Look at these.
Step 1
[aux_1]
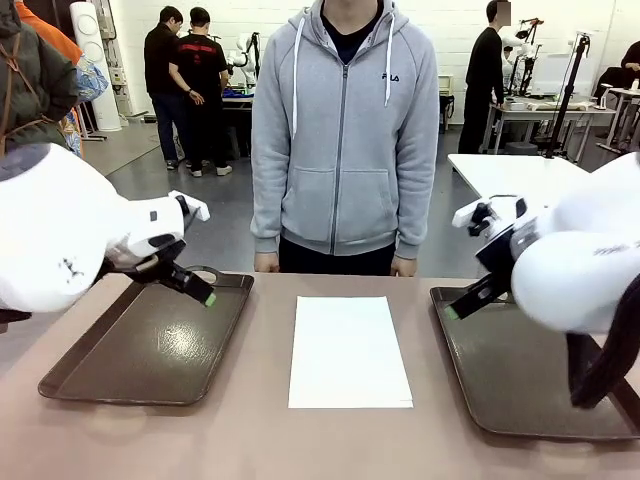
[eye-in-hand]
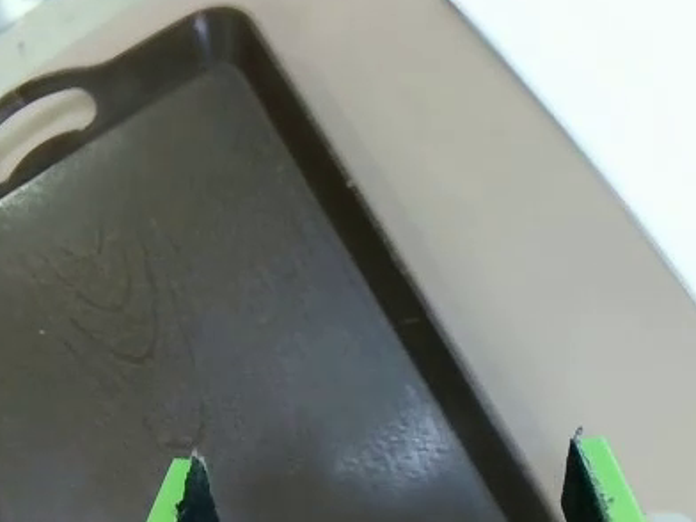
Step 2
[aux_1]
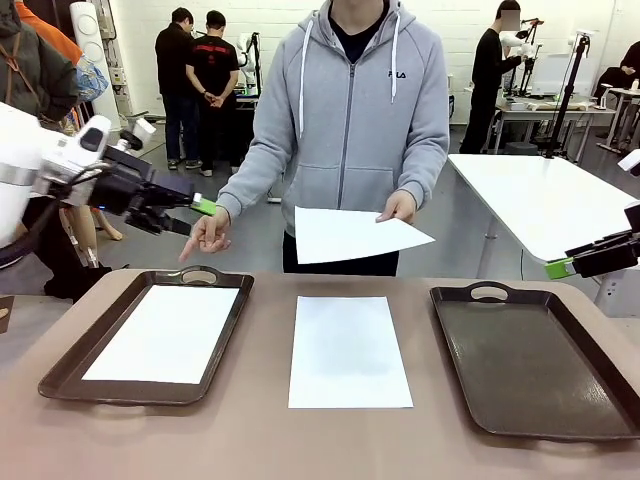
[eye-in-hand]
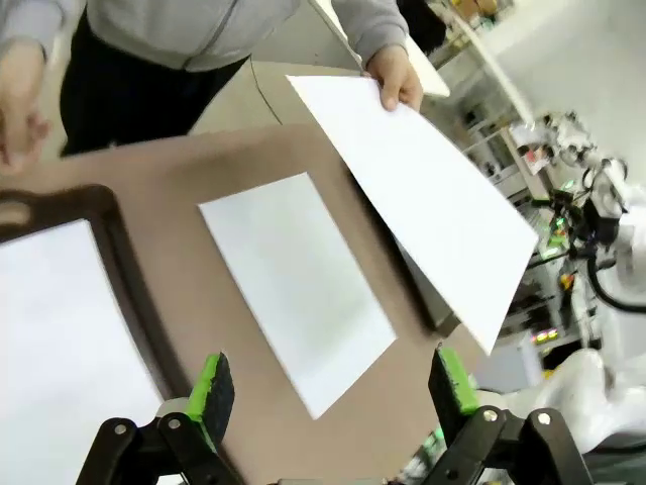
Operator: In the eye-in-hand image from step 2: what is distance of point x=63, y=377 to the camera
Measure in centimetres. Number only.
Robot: 26.9
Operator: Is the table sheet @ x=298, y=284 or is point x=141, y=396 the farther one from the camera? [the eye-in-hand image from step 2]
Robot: table sheet @ x=298, y=284
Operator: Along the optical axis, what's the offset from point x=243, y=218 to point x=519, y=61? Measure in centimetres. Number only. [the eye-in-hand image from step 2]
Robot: 305.1
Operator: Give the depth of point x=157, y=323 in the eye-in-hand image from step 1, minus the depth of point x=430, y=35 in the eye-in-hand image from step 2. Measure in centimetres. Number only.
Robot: -210.7
